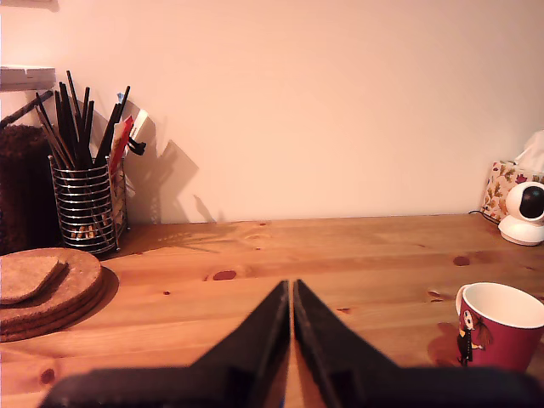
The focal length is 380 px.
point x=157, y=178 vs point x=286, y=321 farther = Point x=157, y=178.
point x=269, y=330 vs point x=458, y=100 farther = Point x=458, y=100.
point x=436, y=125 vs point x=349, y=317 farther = Point x=436, y=125.
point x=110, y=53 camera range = 25.4 inches.
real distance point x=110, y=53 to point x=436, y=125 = 24.9 inches.
